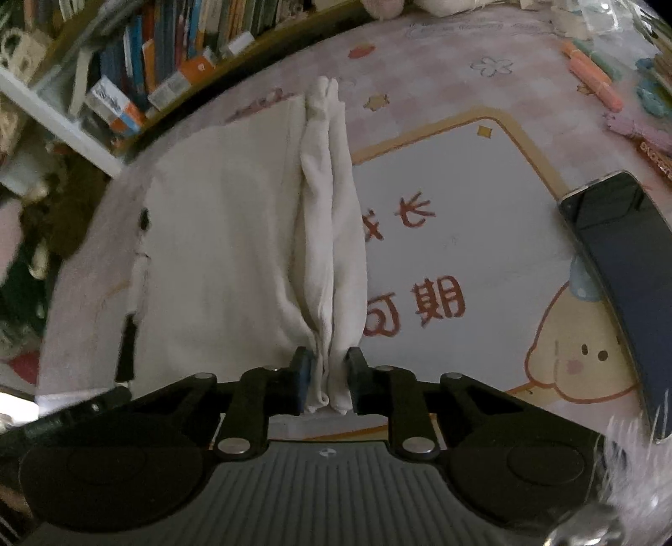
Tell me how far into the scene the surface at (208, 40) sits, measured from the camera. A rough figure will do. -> 43 centimeters.
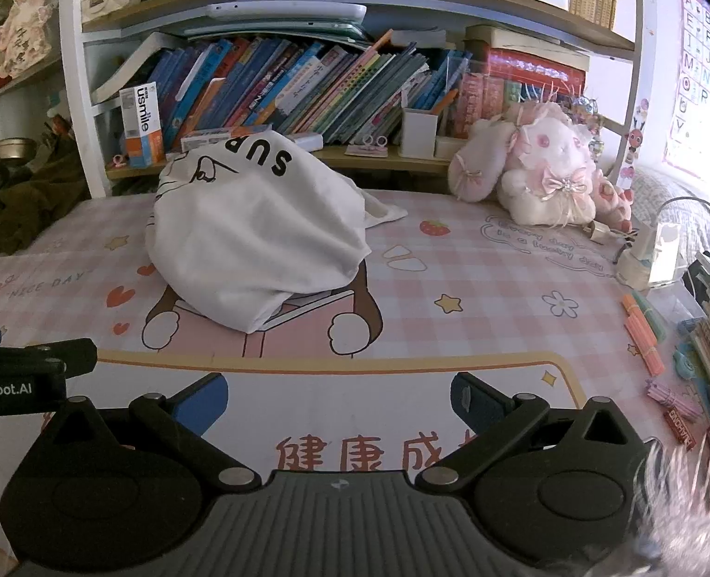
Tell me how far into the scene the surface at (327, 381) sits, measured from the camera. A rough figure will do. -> 23 centimeters.
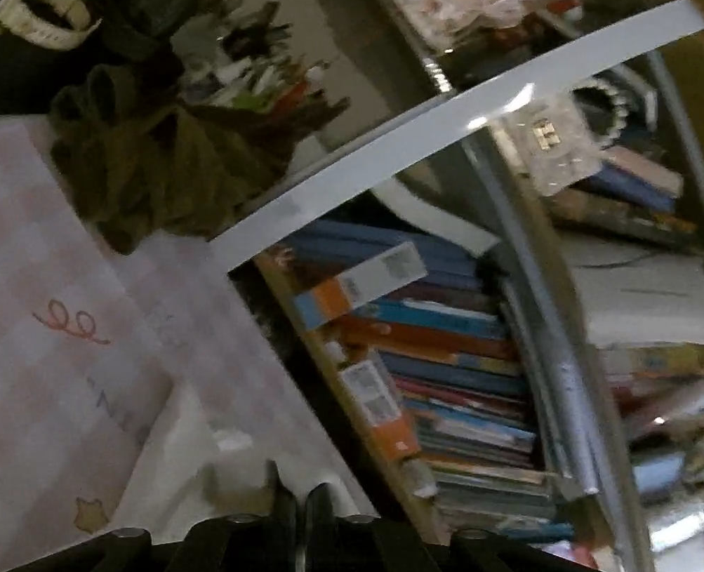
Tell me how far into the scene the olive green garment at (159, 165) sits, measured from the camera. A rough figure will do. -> 35 centimeters.
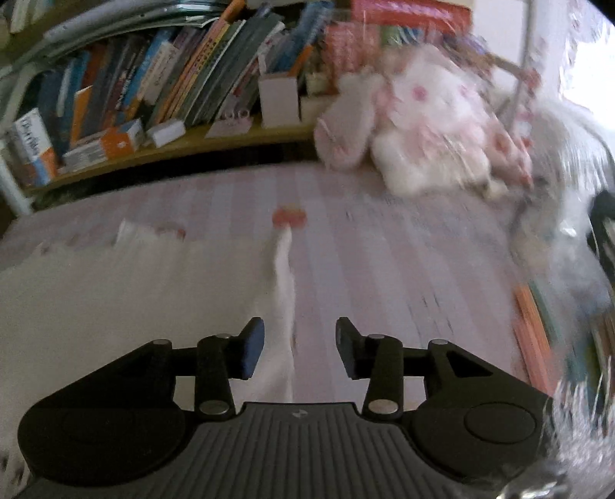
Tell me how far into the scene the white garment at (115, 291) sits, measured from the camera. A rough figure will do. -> 25 centimeters.
